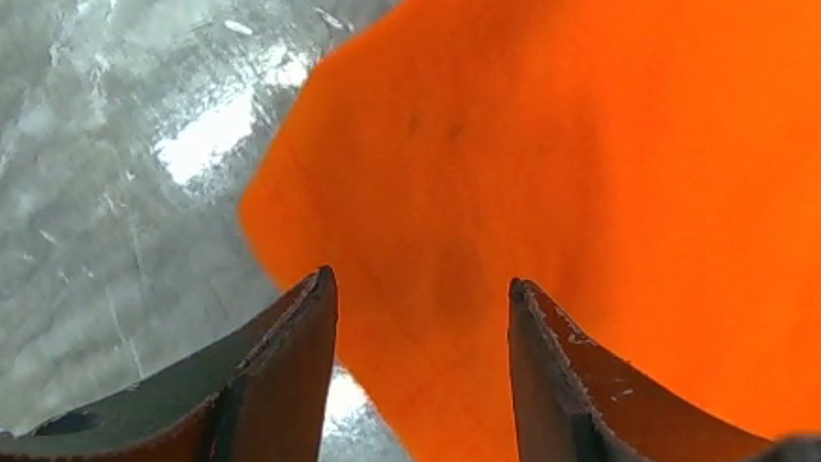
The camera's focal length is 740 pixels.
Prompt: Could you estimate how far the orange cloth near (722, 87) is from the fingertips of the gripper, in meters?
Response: roughly 0.096 m

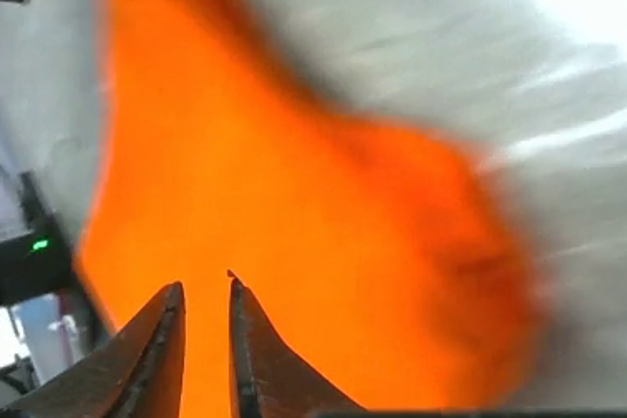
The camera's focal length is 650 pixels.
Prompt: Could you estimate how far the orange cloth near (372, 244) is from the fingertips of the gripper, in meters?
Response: roughly 0.052 m

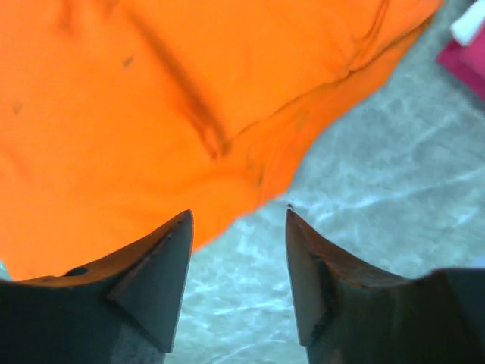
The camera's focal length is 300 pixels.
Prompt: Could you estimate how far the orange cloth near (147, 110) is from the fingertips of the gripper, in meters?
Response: roughly 0.136 m

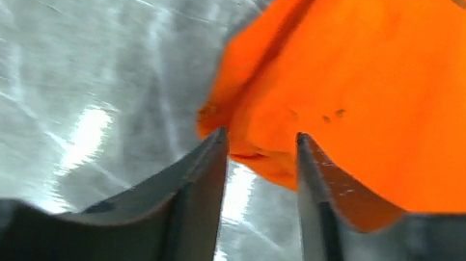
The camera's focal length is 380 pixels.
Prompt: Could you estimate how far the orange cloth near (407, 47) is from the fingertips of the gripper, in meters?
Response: roughly 0.133 m

